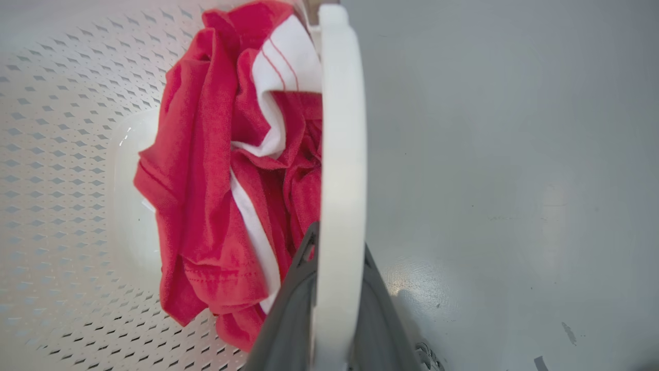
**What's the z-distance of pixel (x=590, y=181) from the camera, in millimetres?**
321 millimetres

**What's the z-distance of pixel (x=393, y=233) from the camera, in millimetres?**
362 millimetres

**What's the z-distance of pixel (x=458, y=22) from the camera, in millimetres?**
358 millimetres

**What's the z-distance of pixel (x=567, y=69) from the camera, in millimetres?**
329 millimetres

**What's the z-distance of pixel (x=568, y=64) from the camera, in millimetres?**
328 millimetres

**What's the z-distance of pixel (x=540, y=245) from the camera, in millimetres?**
324 millimetres

